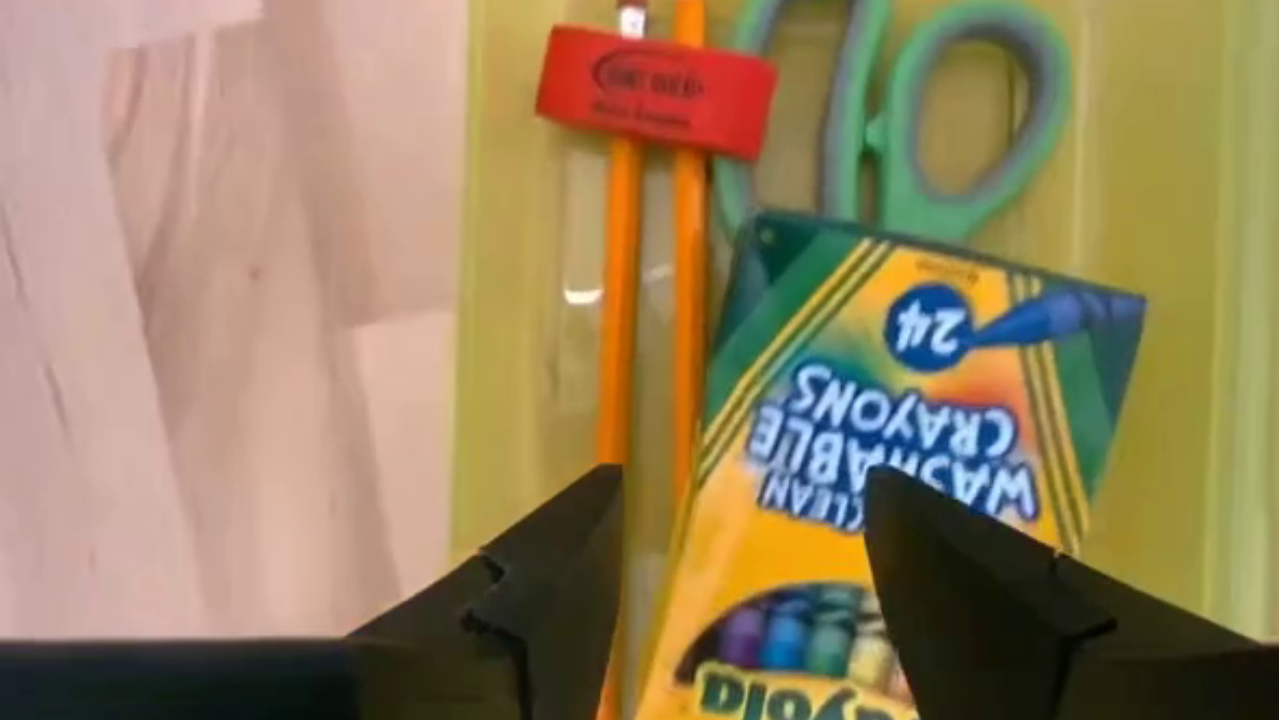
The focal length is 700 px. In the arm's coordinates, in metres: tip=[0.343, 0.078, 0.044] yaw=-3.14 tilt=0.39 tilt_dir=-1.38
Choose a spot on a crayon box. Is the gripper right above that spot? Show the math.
Crayon box: at (934, 429)
Where the gripper would land: (750, 477)
Gap right in the picture ~ 0.033 m
Gap up in the picture ~ 0.009 m
Picture right, in the arm's axes = (cos(yaw), sin(yaw)) = (cos(-3.14), sin(-3.14)) = (-1.000, -0.002)
Picture up, in the arm's axes = (-sin(yaw), cos(yaw)) = (0.002, -1.000)
Move = gap right * picture right + gap up * picture up = 0.033 * (-1.000, -0.002) + 0.009 * (0.002, -1.000) = (-0.033, -0.009) m
Goal = tip + move = (0.343, 0.078) + (-0.033, -0.009) = (0.310, 0.069) m
Distance to move = sqrt((-0.033)**2 + (-0.009)**2) = 0.034 m
Lined up (within 0.02 m)? 0.034 >= 0.02, so no
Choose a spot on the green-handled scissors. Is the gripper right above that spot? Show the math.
Green-handled scissors: at (910, 87)
Where the gripper would land: (750, 477)
Gap right in the picture ~ 0.036 m
Gap up in the picture ~ 0.082 m
Picture right, in the arm's axes = (cos(yaw), sin(yaw)) = (cos(-3.14), sin(-3.14)) = (-1.000, -0.002)
Picture up, in the arm's axes = (-sin(yaw), cos(yaw)) = (0.002, -1.000)
Move = gap right * picture right + gap up * picture up = 0.036 * (-1.000, -0.002) + 0.082 * (0.002, -1.000) = (-0.036, -0.082) m
Goal = tip + move = (0.343, 0.078) + (-0.036, -0.082) = (0.307, -0.004) m
Distance to move = sqrt((-0.036)**2 + (-0.082)**2) = 0.090 m
Lined up (within 0.02 m)? 0.090 >= 0.02, so no
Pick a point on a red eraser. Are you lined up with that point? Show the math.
Red eraser: at (655, 91)
Where the gripper would land: (750, 477)
Gap right in the picture ~ -0.020 m
Gap up in the picture ~ 0.079 m
Picture right, in the arm's axes = (cos(yaw), sin(yaw)) = (cos(-3.14), sin(-3.14)) = (-1.000, -0.002)
Picture up, in the arm's axes = (-sin(yaw), cos(yaw)) = (0.002, -1.000)
Move = gap right * picture right + gap up * picture up = -0.020 * (-1.000, -0.002) + 0.079 * (0.002, -1.000) = (0.020, -0.079) m
Goal = tip + move = (0.343, 0.078) + (0.020, -0.079) = (0.363, -0.001) m
Distance to move = sqrt(0.020**2 + (-0.079)**2) = 0.081 m
Lined up (within 0.02 m)? 0.081 >= 0.02, so no
